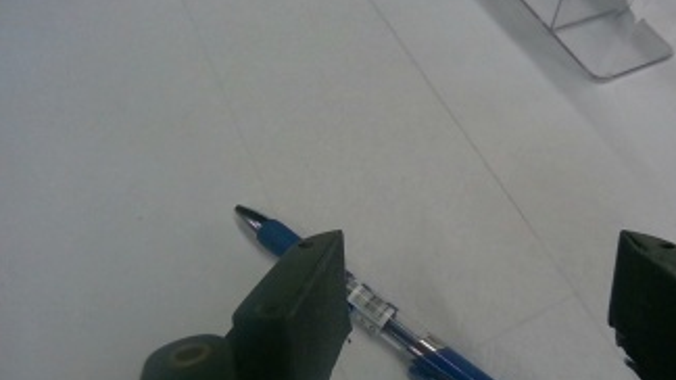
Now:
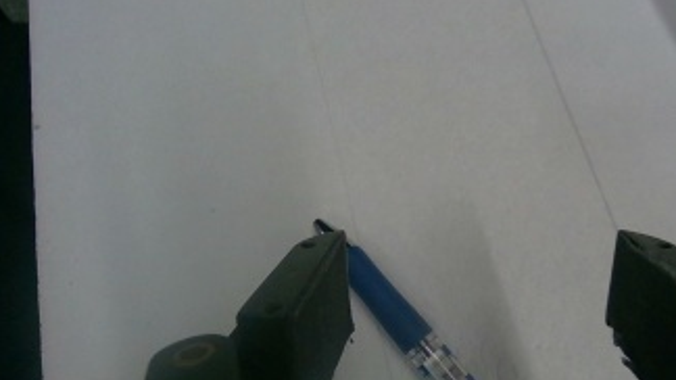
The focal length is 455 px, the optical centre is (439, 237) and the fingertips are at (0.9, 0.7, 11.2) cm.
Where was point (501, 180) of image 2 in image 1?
[395, 157]
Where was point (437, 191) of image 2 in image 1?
[341, 172]
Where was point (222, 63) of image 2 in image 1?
[133, 100]
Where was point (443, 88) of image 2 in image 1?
[335, 98]
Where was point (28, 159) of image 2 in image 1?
out of view
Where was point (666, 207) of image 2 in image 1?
[533, 157]
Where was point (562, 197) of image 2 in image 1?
[447, 161]
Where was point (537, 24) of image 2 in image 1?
[404, 43]
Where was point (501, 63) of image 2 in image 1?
[380, 74]
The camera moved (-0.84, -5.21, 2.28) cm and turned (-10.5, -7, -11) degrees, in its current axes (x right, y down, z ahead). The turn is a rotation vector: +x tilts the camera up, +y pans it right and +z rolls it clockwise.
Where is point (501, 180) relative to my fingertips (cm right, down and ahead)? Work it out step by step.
Match in image 1: (395, 157)
Lens distortion: small
Corrected for the turn = (395, 157) rotated by (10.5, 7, 11) degrees = (475, 66)
Disparity in y = 66 - 180 = -114 px
Pixels from centre = 66 - 237 = -171 px
Depth = (focal length * move down - pixels from centre * move ahead) / disparity = (455 * (-5.21) - (-171) * 2.28) / (-114) = (-2370.55 - (-389.88)) / (-114) = -1980.67 / (-114) = 17.4 cm
Right of the camera = (x - centre x) * depth / focal length = (501 - 439) * 17.4 / 455 = 2.4 cm
Down from the camera = (y - centre y) * depth / focal length = (180 - 237) * 17.4 / 455 = -2.2 cm
Offset = (right, down, depth) - fingertips = (2.4, -2.2, 17.4) - (0.9, 0.7, 11.2) = (1.5, -2.9, 6.2) cm
Between the fingers? no
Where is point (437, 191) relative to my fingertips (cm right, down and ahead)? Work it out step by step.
Match in image 1: (341, 172)
Lens distortion: small
Corrected for the turn = (341, 172) rotated by (10.5, 7, 11) degrees = (417, 73)
Disparity in y = 73 - 191 = -118 px
Pixels from centre = 73 - 237 = -164 px
Depth = (focal length * move down - pixels from centre * move ahead) / disparity = (455 * (-5.21) - (-164) * 2.28) / (-118) = (-2370.55 - (-373.92)) / (-118) = -1996.63 / (-118) = 16.9 cm
Right of the camera = (x - centre x) * depth / focal length = (437 - 439) * 16.9 / 455 = -0.1 cm
Down from the camera = (y - centre y) * depth / focal length = (191 - 237) * 16.9 / 455 = -1.7 cm
Offset = (right, down, depth) - fingertips = (-0.1, -1.7, 16.9) - (0.9, 0.7, 11.2) = (-1.0, -2.4, 5.7) cm
Between the fingers? no
